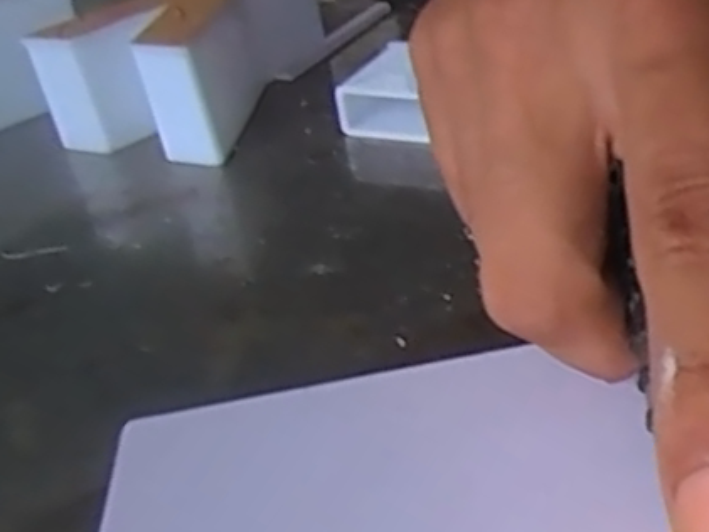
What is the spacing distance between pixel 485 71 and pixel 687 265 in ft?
0.185

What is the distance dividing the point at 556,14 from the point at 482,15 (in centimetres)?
1.6

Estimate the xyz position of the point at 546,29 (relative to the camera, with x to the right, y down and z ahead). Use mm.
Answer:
(32, -39, 153)

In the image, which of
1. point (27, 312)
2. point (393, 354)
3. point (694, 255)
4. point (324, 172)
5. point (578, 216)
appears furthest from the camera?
point (324, 172)

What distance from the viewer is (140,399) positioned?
22.6 centimetres

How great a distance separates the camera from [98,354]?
0.783 feet

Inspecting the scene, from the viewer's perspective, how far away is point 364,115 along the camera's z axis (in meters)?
0.324

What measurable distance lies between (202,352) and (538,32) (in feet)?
0.389

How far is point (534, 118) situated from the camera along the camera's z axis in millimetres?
155

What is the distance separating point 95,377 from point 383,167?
0.110 metres

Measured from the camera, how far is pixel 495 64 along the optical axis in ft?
0.529

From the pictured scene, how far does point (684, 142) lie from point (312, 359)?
0.116 metres

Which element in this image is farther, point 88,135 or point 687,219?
point 88,135

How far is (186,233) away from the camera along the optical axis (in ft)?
0.928

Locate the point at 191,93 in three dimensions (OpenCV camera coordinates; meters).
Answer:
(-0.050, -0.054, 0.303)

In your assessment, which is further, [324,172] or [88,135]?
[88,135]

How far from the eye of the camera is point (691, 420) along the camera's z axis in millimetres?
116

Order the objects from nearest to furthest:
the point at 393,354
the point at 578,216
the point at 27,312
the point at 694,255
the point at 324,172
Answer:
the point at 694,255
the point at 578,216
the point at 393,354
the point at 27,312
the point at 324,172

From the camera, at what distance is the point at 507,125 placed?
6.21 inches

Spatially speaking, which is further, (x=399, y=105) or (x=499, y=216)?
(x=399, y=105)

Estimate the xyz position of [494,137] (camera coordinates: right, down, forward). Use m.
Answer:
(0.024, -0.022, 0.160)

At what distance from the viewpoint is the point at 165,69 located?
303mm
